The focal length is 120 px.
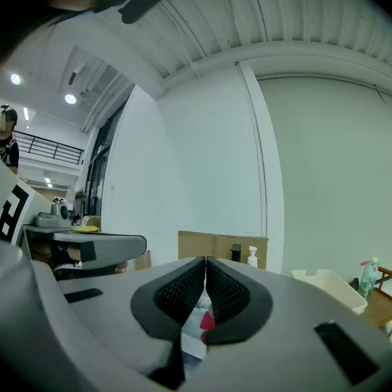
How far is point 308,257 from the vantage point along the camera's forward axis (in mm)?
527

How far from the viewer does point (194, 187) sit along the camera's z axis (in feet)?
2.775

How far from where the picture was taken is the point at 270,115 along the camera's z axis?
782 mm

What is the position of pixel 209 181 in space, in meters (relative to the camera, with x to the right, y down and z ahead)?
(0.093, -0.105, 0.793)

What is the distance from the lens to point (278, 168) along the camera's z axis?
0.555 meters

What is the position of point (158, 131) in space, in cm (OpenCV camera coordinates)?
(-42.7, -72.6, 118.6)

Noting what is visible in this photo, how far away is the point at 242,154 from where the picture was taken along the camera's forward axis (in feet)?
2.305

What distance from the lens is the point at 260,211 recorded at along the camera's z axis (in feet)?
1.978

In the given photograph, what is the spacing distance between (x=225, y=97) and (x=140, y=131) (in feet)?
3.823

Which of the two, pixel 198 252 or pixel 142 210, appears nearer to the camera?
pixel 198 252

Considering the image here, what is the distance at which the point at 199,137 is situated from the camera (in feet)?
2.929

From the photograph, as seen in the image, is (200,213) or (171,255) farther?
(171,255)

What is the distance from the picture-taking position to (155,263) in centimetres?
94.3

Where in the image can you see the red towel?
(207, 319)

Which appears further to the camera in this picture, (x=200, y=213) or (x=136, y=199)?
(x=136, y=199)

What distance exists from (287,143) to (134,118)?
219.7 cm

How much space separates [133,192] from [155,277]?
1367 mm

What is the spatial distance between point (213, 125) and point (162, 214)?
0.862 metres
